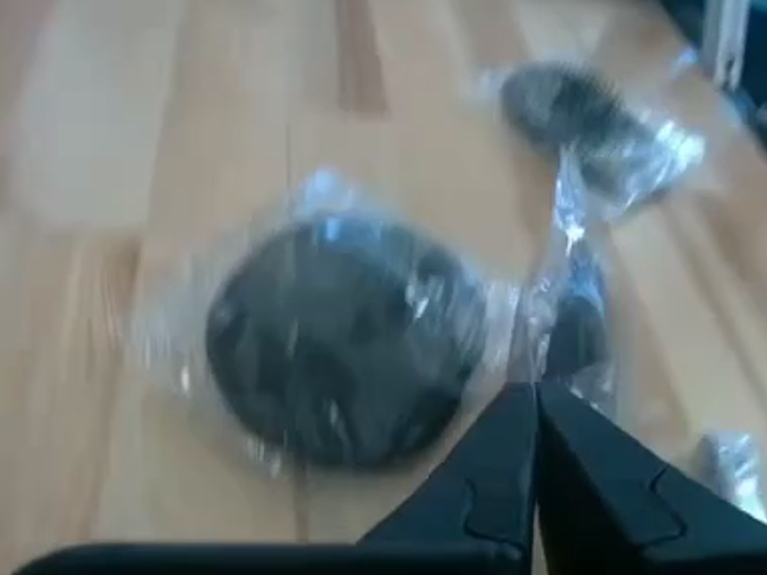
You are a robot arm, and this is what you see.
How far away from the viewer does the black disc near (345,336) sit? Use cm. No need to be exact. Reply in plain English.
The estimated depth of the black disc near (345,336) from the camera is 18 centimeters.

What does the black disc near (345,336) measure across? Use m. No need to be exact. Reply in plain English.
The width across the black disc near (345,336) works out to 0.07 meters.

